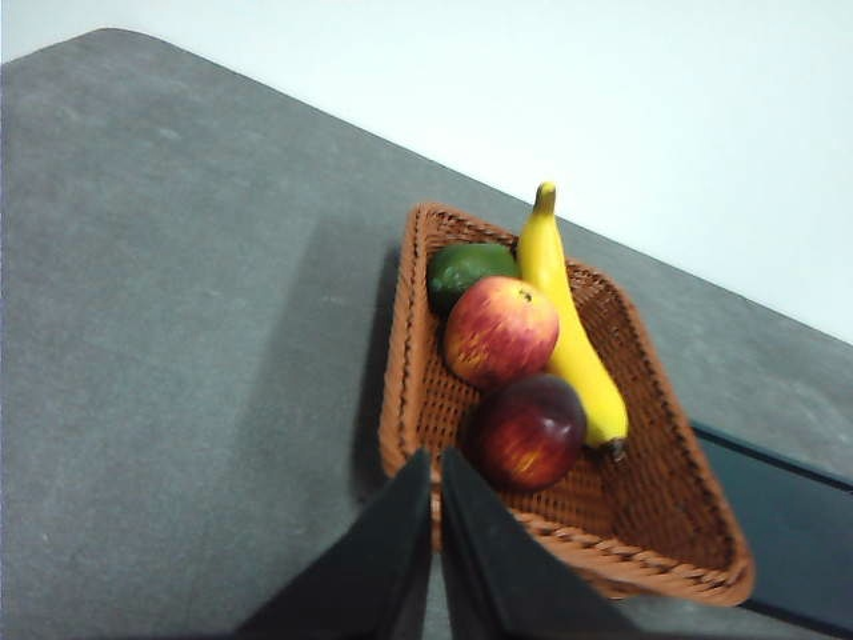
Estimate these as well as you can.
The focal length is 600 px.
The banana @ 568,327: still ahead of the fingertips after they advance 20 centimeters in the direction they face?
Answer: Yes
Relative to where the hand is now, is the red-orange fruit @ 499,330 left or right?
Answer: right
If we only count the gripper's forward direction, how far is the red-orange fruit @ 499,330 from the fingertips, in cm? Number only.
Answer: 23.2
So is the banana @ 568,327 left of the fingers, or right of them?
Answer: right
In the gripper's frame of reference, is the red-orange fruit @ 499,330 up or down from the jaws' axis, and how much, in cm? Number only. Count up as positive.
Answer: -6.1
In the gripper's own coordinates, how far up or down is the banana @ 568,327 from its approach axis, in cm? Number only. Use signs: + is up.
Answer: -8.2
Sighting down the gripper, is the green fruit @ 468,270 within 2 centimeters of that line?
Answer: No
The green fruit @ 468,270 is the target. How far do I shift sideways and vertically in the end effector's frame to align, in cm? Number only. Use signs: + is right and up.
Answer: (2.1, -4.3)
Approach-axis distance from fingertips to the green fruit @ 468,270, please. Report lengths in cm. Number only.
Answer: 30.0
